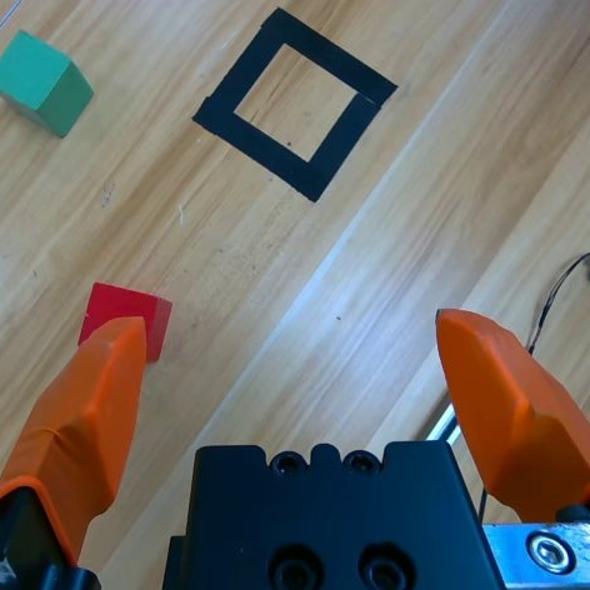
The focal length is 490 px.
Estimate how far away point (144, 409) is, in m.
0.32
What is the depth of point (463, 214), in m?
0.33
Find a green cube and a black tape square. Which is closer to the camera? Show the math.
Green cube: pixel (33, 75), depth ≈ 29.9 cm
Black tape square: pixel (310, 175), depth ≈ 33.3 cm
Depths: 29.9 < 33.3
Closer: green cube
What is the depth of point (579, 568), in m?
0.07
